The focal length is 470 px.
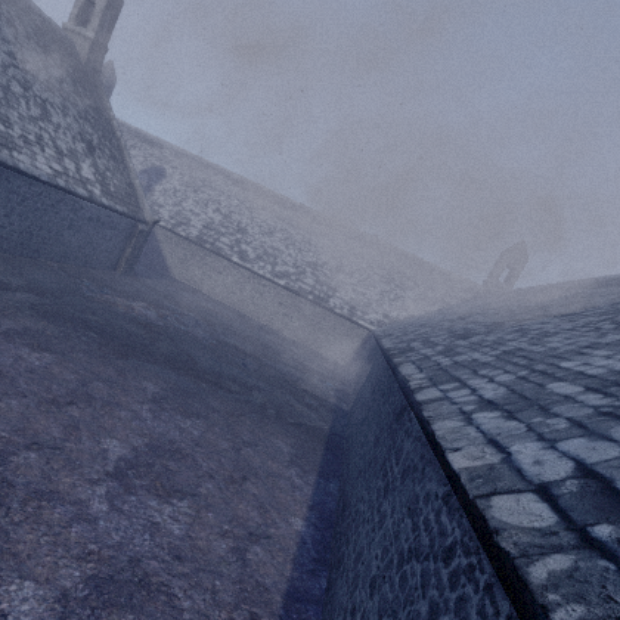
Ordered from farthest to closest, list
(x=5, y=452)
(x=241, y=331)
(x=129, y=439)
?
(x=241, y=331)
(x=129, y=439)
(x=5, y=452)

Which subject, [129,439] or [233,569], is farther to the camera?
[129,439]

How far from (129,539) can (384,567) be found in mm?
2919

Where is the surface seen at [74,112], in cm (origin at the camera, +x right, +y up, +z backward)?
(-1013, 842, -1965)

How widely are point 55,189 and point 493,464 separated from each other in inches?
694

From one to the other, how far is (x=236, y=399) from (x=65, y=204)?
10849 millimetres

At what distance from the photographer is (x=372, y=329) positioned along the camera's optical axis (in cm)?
3043

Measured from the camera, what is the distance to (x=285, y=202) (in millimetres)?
38063

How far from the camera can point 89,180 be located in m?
18.8

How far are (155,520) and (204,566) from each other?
2.90ft

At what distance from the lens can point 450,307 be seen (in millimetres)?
30318

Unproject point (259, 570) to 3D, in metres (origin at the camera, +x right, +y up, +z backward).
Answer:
(-0.68, -3.42, -5.93)

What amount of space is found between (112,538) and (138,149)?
37.9 metres

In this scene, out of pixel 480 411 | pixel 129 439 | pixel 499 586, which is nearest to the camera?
pixel 499 586

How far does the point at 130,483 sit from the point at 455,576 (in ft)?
15.6

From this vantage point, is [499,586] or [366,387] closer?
[499,586]

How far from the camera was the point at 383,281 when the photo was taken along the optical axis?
34511 mm

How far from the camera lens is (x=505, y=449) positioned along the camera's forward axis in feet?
12.2

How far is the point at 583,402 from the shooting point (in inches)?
176

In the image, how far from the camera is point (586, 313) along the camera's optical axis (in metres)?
10.7

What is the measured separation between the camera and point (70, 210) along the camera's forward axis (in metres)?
17.7

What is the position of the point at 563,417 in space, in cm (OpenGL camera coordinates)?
(207, -91, -420)

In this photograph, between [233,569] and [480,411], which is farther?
[233,569]
